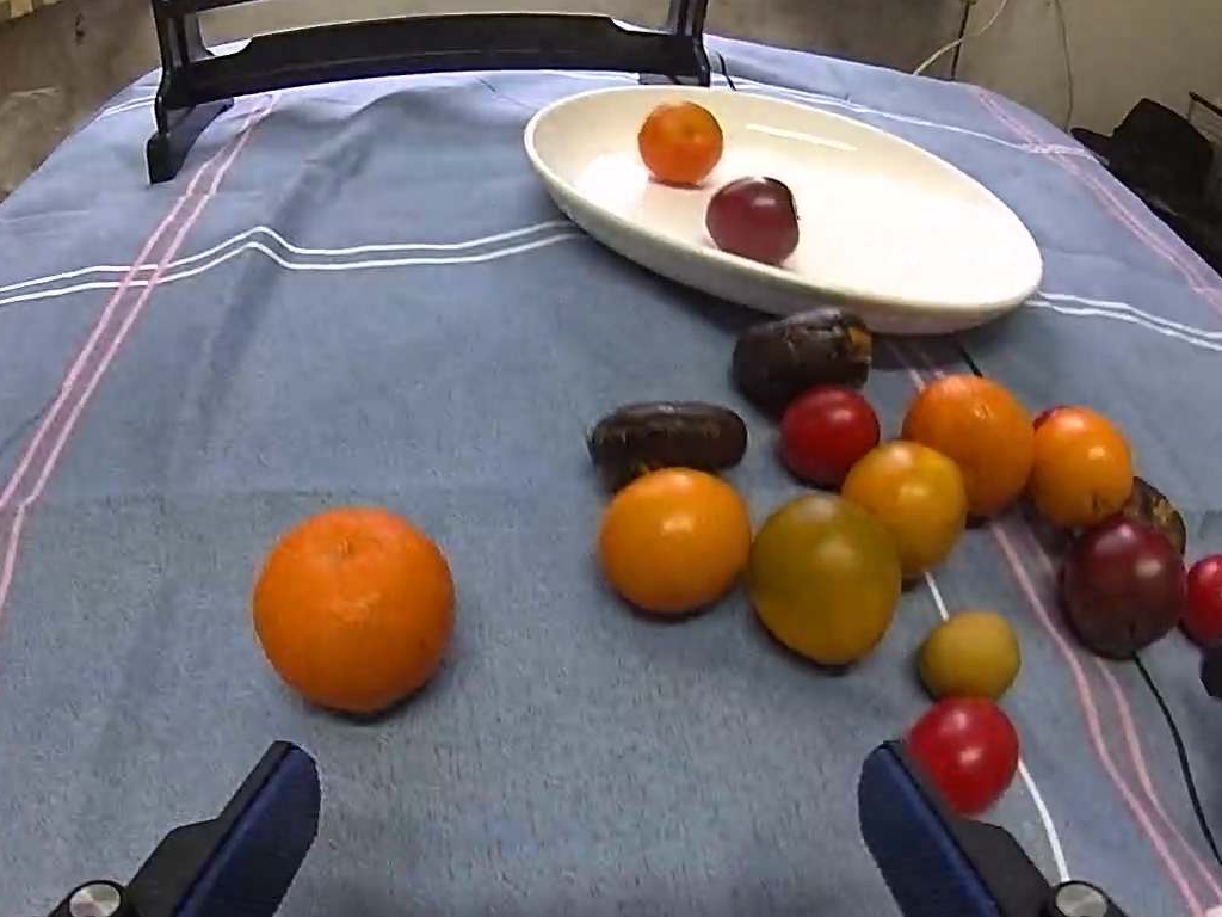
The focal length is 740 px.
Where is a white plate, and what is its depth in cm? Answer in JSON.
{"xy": [905, 240], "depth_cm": 32.7}
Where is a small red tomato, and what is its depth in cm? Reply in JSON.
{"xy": [832, 424], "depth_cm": 20.4}
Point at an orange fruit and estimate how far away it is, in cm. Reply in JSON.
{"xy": [355, 596], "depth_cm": 14.3}
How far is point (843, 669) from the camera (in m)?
0.178
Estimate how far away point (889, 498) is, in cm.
17.9
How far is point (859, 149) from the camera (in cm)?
37.3
